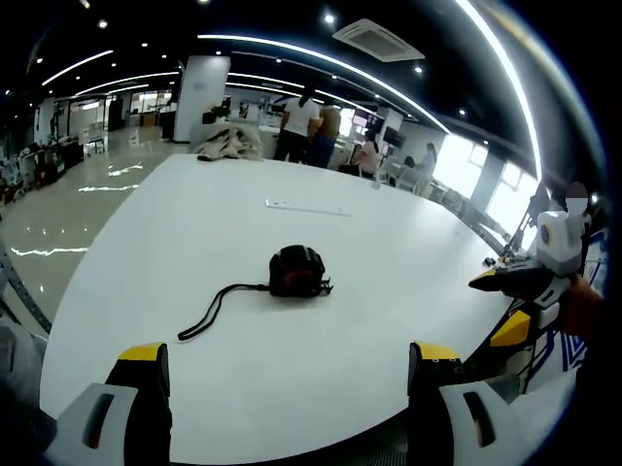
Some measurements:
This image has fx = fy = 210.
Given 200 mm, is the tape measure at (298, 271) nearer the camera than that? No.
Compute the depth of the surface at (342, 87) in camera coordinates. 4912 mm from the camera.
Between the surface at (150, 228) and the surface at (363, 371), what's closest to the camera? The surface at (363, 371) is closer to the camera.
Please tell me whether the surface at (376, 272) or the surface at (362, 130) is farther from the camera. The surface at (362, 130), by depth.
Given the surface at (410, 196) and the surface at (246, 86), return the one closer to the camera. the surface at (410, 196)
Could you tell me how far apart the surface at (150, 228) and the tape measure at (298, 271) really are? Somewhere around 357 mm.
